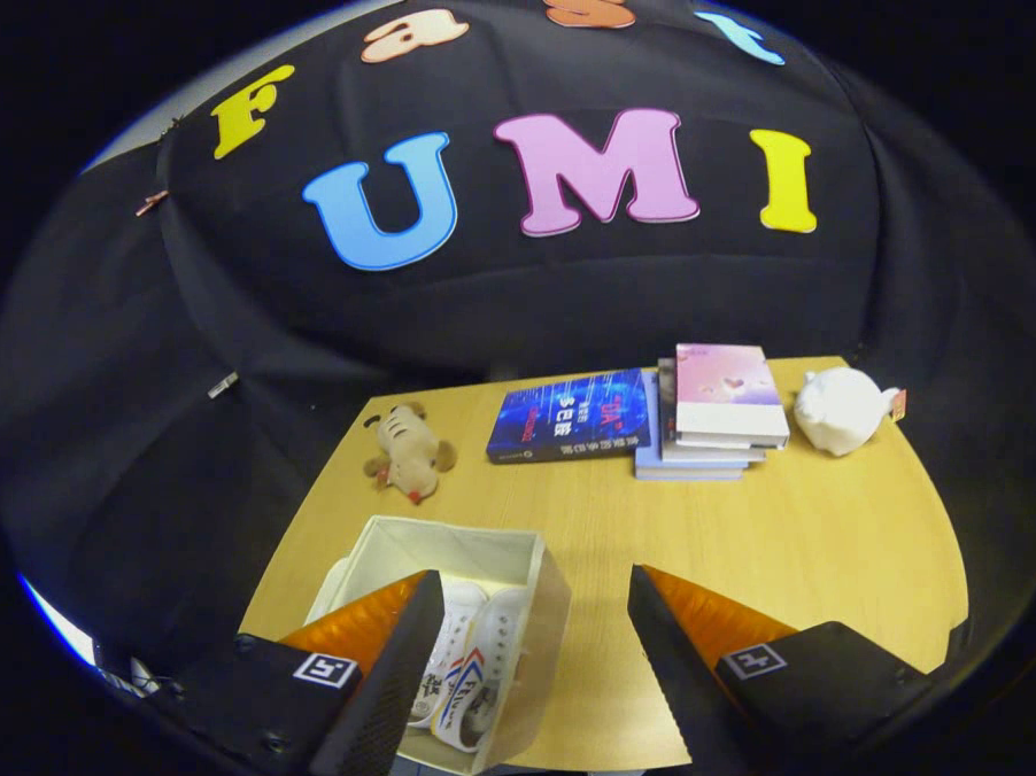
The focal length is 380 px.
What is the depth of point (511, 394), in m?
0.723
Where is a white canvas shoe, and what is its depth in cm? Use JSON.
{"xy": [484, 652], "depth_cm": 36.2}
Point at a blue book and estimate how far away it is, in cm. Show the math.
Position in the image: (580, 417)
Opposite edges: (496, 423), (649, 410)
Size in pixels = sqrt((649 - 496)^2 + (423 - 410)^2) = 154 px
Actual size: about 26.0 cm
Distance from the camera = focal length * actual size / size in pixels = 380 * 26.0 / 154 = 64.2 cm
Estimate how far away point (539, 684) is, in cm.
27.5
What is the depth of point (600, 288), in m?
0.717
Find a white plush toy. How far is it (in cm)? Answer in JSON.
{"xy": [841, 405], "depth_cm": 42.2}
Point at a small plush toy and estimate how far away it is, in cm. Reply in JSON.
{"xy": [417, 457], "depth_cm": 61.9}
